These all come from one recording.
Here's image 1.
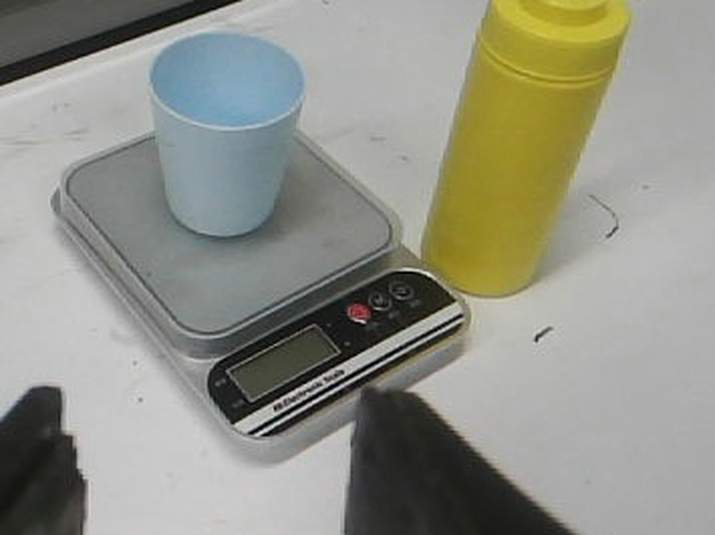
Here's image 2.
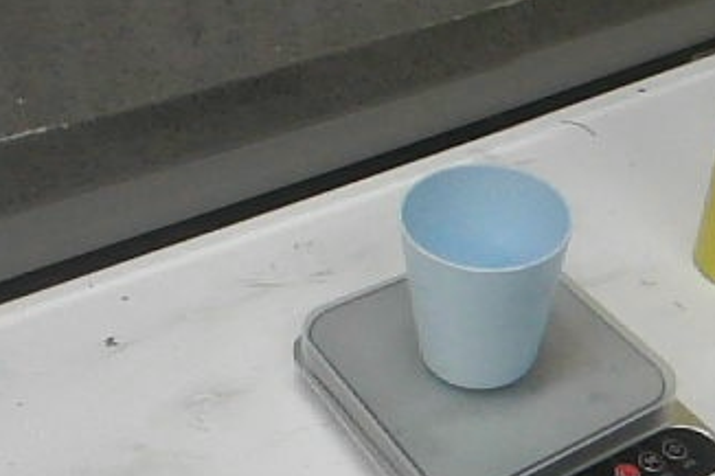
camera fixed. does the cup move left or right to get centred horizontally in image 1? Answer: right
